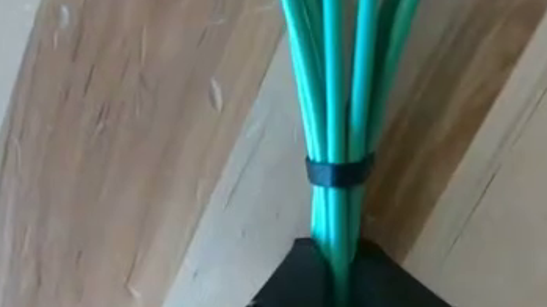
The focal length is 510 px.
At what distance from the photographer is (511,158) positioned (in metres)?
0.096

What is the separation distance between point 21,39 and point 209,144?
37 mm

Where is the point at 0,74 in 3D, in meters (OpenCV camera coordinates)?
(-0.049, -0.014, 0.093)

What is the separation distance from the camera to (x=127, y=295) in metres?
0.103

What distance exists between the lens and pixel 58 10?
0.297ft

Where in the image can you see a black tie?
[334, 169]

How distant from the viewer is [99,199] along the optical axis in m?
0.098

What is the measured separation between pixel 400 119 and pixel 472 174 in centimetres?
1.8

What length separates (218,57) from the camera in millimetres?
92

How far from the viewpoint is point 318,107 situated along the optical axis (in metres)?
0.088

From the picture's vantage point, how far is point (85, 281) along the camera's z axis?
102mm

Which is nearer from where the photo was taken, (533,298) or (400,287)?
(400,287)

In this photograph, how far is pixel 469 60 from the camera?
9.2 cm

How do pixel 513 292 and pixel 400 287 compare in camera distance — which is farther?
pixel 513 292

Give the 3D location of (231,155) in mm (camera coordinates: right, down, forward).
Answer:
(-8, 1, 96)

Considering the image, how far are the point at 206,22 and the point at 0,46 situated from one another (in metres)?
0.037

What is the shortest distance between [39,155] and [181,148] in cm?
2.7
